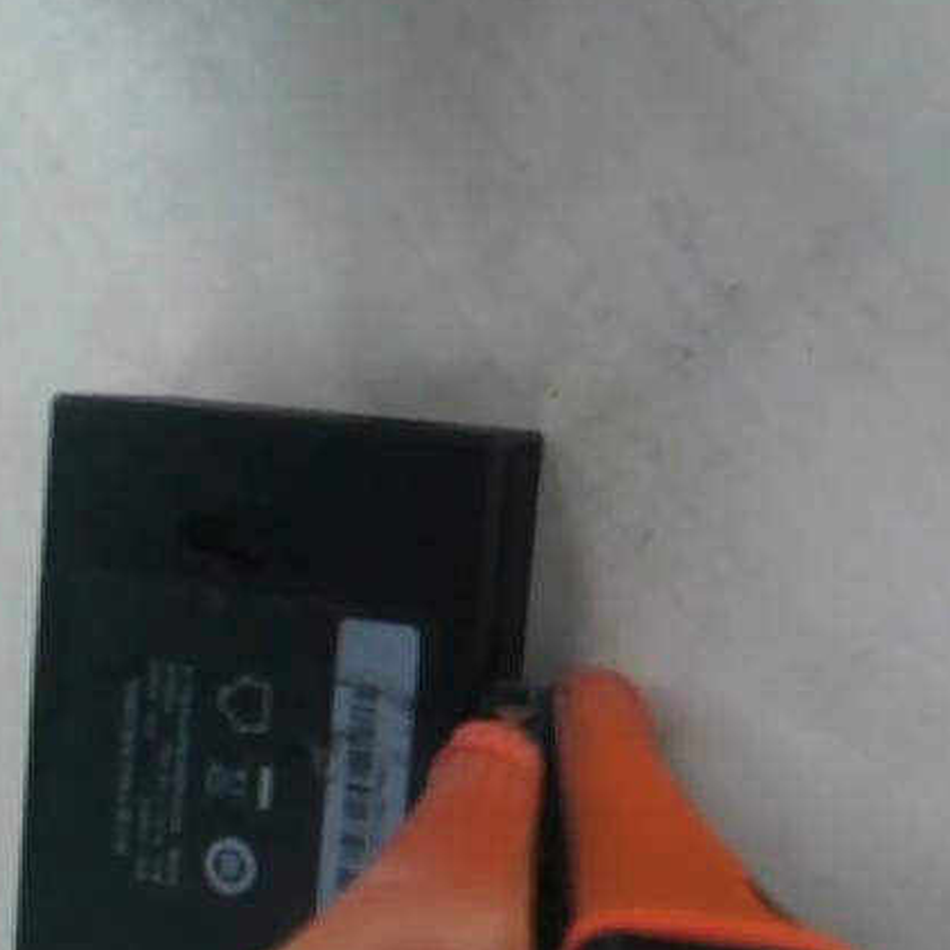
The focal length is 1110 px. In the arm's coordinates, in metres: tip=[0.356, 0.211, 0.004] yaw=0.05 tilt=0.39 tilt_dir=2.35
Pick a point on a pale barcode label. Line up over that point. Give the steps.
Pale barcode label: at (377, 739)
Spot straight below the gripper: (590, 711)
Offset right in the picture ≈ -0.014 m
Offset up in the picture ≈ 0.006 m, ignoring height (the point only appears below the landing spot because of the viewpoint)
Picture right, in the arm's axes = (cos(yaw), sin(yaw)) = (cos(0.05), sin(0.05)) = (0.999, 0.050)
Picture up, in the arm's axes = (-sin(yaw), cos(yaw)) = (-0.050, 0.999)
Move = offset right · picture right + offset up · picture up = -0.014 · (0.999, 0.050) + 0.006 · (-0.050, 0.999) = (-0.014, 0.005) m
Goal = tip + move = (0.356, 0.211) + (-0.014, 0.005) = (0.342, 0.216) m
Length of the move = √((-0.014)² + 0.005²) = 0.015 m
Lined up before the move (within 0.02 m)? 0.015 < 0.02, so yes
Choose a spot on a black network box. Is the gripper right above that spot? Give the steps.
Black network box: at (181, 581)
Spot straight below the gripper: (590, 711)
Offset right in the picture ≈ -0.035 m
Offset up in the picture ≈ 0.020 m
Picture right, in the arm's axes = (cos(yaw), sin(yaw)) = (cos(0.05), sin(0.05)) = (0.999, 0.050)
Picture up, in the arm's axes = (-sin(yaw), cos(yaw)) = (-0.050, 0.999)
Move = offset right · picture right + offset up · picture up = -0.035 · (0.999, 0.050) + 0.020 · (-0.050, 0.999) = (-0.036, 0.018) m
Goal = tip + move = (0.356, 0.211) + (-0.036, 0.018) = (0.320, 0.229) m
Length of the move = √((-0.036)² + 0.018²) = 0.040 m
Lined up (within 0.02 m)? 0.040 ≥ 0.02, so no
